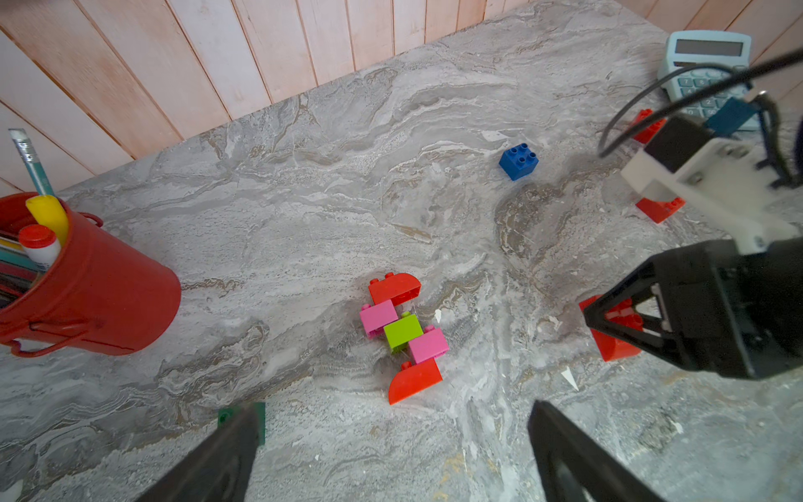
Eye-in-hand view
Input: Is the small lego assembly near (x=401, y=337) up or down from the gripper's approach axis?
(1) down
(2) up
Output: (1)
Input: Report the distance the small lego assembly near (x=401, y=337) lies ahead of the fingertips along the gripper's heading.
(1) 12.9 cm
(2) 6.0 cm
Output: (1)
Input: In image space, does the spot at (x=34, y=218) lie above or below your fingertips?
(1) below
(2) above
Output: (2)
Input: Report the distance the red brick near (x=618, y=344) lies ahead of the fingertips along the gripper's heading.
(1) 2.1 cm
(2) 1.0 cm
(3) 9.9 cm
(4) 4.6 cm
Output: (3)
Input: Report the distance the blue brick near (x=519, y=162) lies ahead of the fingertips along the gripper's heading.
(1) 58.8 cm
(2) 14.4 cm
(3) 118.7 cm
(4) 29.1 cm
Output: (4)
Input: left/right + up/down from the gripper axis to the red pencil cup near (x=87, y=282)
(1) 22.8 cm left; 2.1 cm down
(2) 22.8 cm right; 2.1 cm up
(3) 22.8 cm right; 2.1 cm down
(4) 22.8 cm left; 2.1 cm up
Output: (1)
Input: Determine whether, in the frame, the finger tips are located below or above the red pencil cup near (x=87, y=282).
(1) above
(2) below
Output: (2)
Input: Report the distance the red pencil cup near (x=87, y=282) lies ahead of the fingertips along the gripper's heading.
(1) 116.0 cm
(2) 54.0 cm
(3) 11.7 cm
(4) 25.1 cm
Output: (3)
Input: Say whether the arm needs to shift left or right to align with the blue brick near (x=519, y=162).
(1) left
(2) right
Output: (2)
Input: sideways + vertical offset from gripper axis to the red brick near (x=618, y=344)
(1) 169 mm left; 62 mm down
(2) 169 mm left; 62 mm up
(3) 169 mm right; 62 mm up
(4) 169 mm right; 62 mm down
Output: (4)
